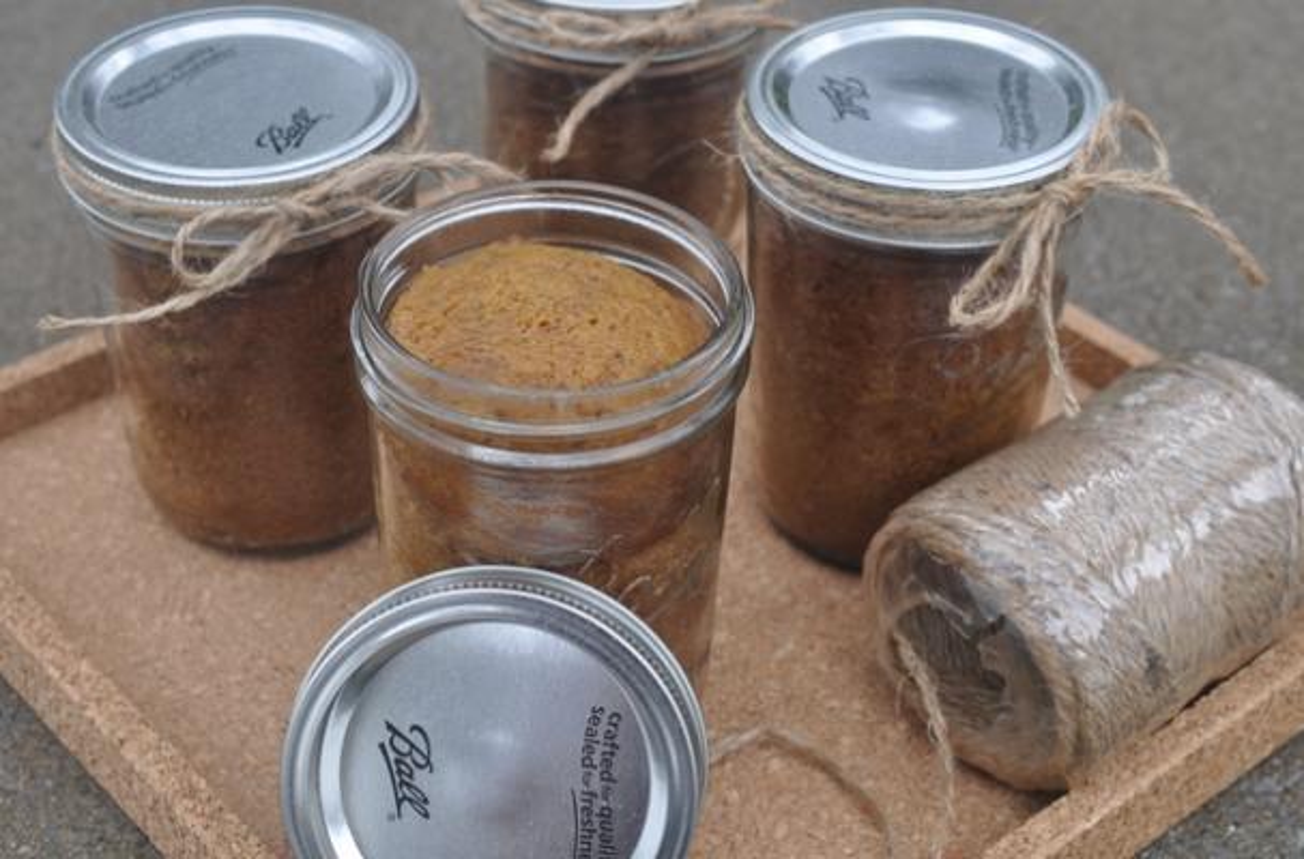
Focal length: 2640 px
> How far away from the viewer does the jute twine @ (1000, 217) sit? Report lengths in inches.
About 24.0 in.
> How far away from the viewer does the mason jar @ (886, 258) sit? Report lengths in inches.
About 24.3 in.
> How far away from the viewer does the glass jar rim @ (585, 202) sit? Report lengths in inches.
About 24.7 in.
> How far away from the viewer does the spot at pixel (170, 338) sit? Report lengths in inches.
About 25.0 in.
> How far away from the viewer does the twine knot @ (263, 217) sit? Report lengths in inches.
About 23.7 in.
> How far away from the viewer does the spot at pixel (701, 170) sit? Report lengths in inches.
About 28.8 in.
